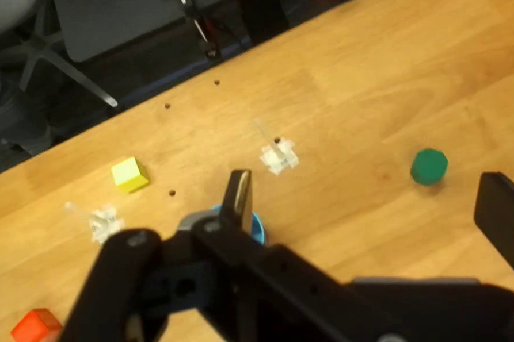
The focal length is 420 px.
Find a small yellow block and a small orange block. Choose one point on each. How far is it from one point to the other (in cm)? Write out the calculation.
Small yellow block: pixel (129, 174), depth ≈ 55.6 cm
Small orange block: pixel (40, 323), depth ≈ 50.7 cm
Offset in the image plane ≈ 19.6 cm
Depth offset = 55.6 - 50.7 = 4.9 cm
Distance = √(offset in the image plane² + depth offset²) = √(19.6² + 4.9²) = 20.2 cm
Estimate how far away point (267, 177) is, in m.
0.561
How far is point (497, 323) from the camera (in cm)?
8.4
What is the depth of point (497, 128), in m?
0.540
